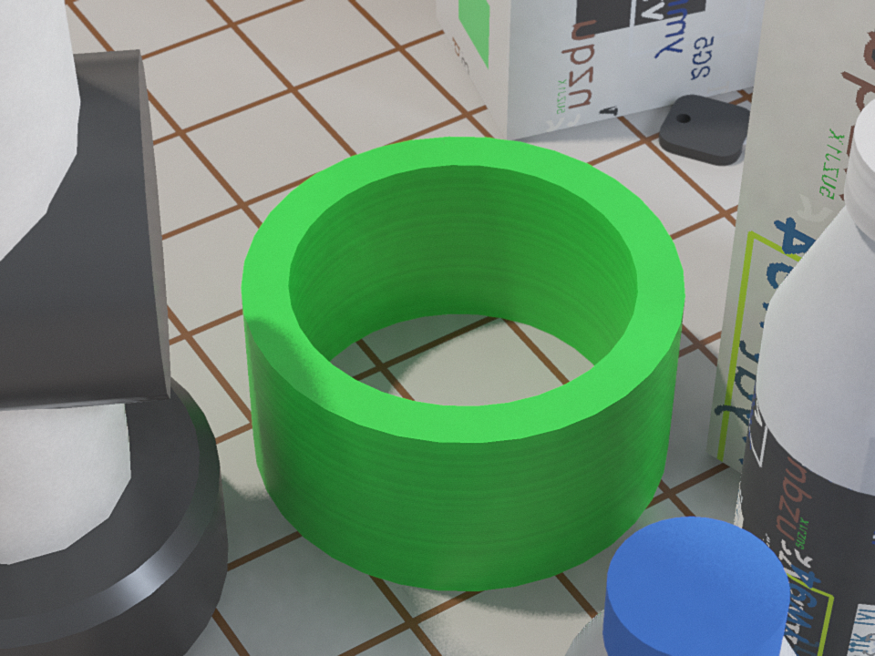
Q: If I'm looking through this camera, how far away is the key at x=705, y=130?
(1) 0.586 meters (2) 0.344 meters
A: (1) 0.586 meters
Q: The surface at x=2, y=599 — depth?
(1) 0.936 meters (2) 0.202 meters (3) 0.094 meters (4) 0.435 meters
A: (4) 0.435 meters
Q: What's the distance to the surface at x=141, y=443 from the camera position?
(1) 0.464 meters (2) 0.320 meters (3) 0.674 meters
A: (1) 0.464 meters
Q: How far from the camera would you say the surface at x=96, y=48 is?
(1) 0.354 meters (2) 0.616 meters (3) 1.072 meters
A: (2) 0.616 meters
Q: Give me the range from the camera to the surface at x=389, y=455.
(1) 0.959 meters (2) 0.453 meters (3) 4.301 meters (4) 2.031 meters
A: (2) 0.453 meters
